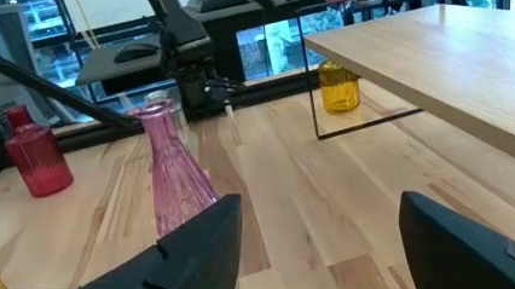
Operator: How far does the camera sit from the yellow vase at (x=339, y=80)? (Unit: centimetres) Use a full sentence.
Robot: Measured from the camera, the yellow vase at (x=339, y=80) is 61.4 centimetres away.
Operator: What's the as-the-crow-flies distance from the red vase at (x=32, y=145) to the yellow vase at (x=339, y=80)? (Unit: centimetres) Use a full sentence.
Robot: Going straight from the red vase at (x=32, y=145) to the yellow vase at (x=339, y=80) covers 45.0 centimetres.
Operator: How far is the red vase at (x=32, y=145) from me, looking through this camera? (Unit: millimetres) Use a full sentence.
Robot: The red vase at (x=32, y=145) has a depth from the camera of 531 millimetres.
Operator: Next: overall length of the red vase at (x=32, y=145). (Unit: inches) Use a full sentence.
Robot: At its longest, the red vase at (x=32, y=145) measures roughly 5.0 inches.
